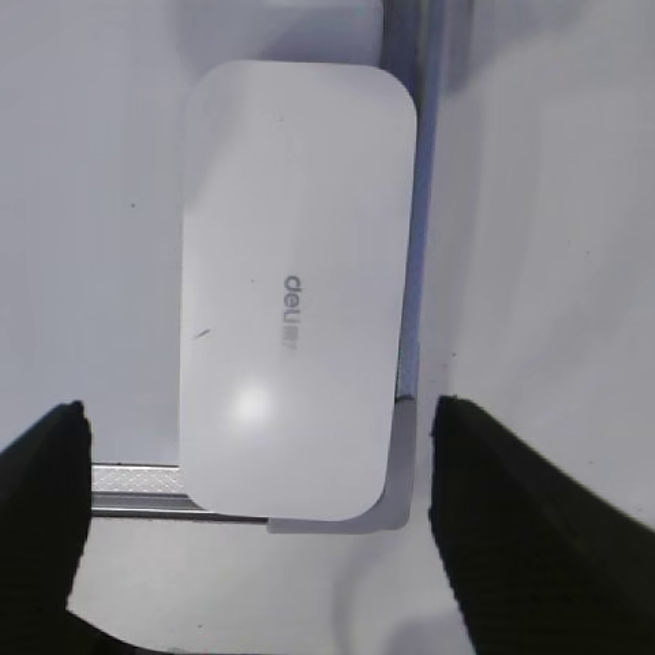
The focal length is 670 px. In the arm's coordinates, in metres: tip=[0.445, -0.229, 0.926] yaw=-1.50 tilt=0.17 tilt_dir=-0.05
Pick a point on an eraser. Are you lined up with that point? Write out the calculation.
Eraser: at (295, 285)
Spot straight below the gripper: (249, 335)
Error right in the image ~ 0.012 m
Error up in the image ~ 0.014 m
Image right, in the arm's axes = (cos(yaw), sin(yaw)) = (cos(-1.50), sin(-1.50)) = (0.071, -0.997)
Image up, in the arm's axes = (-sin(yaw), cos(yaw)) = (0.997, 0.071)
Move = error right * image right + error up * image up = 0.012 * (0.071, -0.997) + 0.014 * (0.997, 0.071) = (0.015, -0.011) m
Goal = tip + move = (0.445, -0.229) + (0.015, -0.011) = (0.460, -0.240) m
Distance to move = sqrt(0.015**2 + (-0.011)**2) = 0.019 m
Lined up (within 0.02 m)? 0.019 < 0.02, so yes
